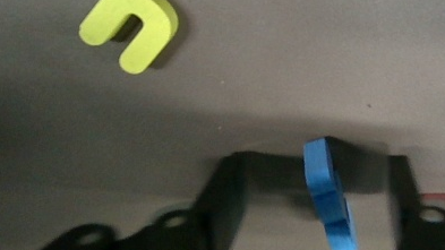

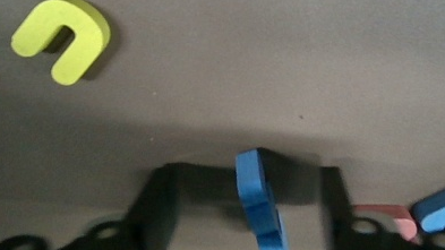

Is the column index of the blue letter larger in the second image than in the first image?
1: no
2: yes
1
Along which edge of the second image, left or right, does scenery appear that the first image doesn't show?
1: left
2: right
2
